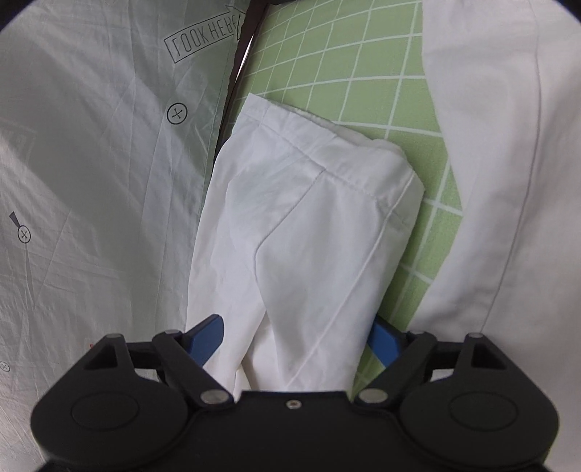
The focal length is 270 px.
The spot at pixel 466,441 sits 1.4 inches from the camera.
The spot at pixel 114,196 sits 12.3 inches from the camera.
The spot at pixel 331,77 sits 7.5 inches from the camera.
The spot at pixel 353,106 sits 6.8 inches from the camera.
